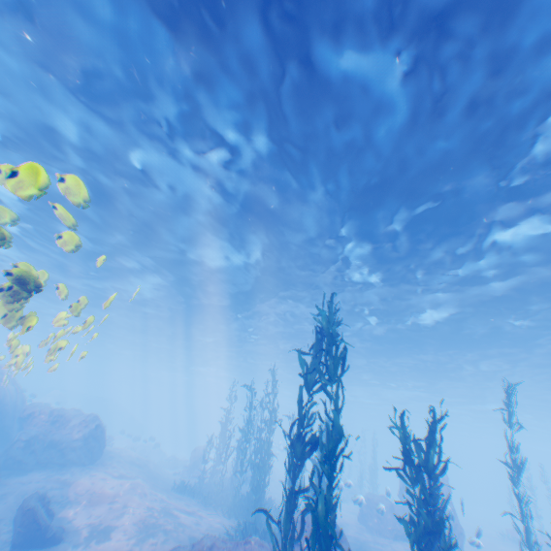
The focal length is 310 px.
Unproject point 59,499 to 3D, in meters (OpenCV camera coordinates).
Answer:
(-10.07, 10.40, 14.60)

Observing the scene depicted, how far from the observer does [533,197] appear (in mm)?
11122

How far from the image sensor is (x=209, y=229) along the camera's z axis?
16025 mm

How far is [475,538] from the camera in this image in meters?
14.0

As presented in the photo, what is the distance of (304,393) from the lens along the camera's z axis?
5499cm

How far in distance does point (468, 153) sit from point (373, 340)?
19.1 m

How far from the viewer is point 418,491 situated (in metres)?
7.34

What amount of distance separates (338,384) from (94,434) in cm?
1932

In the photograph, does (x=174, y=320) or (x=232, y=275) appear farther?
(x=174, y=320)

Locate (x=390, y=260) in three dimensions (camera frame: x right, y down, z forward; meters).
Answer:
(5.86, -0.79, 15.89)

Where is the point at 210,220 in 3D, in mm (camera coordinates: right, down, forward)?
(-3217, -2738, 15340)

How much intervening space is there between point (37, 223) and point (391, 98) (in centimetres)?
1998

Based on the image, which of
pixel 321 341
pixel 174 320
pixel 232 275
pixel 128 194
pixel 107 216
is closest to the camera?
pixel 321 341

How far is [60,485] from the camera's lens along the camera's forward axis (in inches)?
609

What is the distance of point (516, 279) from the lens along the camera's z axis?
51.3 ft

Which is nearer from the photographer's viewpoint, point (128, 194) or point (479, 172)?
point (479, 172)

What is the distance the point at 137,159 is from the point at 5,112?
4.84 m

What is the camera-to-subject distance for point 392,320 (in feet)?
73.1

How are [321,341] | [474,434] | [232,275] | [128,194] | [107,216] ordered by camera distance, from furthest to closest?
[474,434]
[232,275]
[107,216]
[128,194]
[321,341]

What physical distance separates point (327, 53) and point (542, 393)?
129ft

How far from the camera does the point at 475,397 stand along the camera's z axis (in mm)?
37688

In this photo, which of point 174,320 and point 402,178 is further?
point 174,320

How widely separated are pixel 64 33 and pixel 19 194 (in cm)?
829
